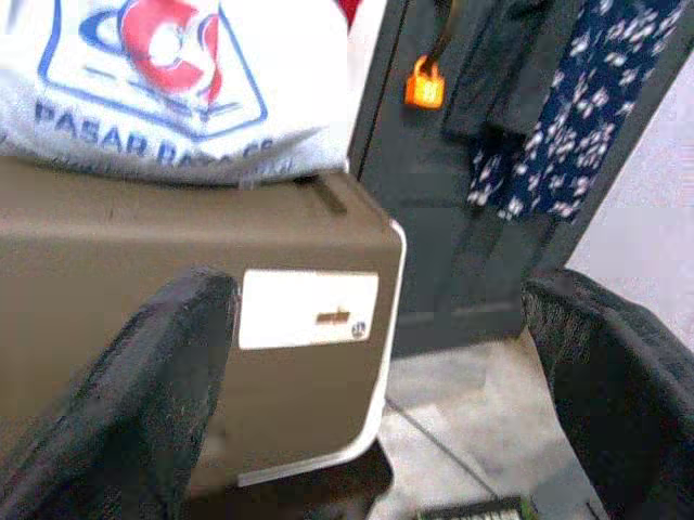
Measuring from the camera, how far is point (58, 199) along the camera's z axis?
0.280 meters

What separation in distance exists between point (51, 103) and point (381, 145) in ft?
2.014

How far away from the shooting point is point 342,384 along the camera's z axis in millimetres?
342

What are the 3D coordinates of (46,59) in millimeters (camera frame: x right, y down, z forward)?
(-193, -130, 282)

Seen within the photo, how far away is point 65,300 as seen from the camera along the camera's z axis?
24.3 centimetres

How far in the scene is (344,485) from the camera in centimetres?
46.1

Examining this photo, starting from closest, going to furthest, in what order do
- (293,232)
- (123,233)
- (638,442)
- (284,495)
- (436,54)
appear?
(638,442) → (123,233) → (293,232) → (284,495) → (436,54)

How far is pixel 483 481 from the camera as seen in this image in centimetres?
96.4

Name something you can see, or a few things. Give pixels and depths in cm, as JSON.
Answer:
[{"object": "orange padlock", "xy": [423, 86], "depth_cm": 75.2}, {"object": "dark door", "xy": [455, 217], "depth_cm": 101.3}]

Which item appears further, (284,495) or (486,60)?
(486,60)

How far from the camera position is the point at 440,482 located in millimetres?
948

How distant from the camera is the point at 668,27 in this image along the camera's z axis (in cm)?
85.0

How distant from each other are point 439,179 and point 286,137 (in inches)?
25.02

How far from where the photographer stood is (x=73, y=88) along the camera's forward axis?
0.943ft

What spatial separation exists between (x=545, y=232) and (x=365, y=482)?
935 mm

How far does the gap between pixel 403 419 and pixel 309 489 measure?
662 millimetres

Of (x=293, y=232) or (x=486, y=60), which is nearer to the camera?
(x=293, y=232)

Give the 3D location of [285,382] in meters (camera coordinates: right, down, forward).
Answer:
(-0.043, 0.090, 0.318)
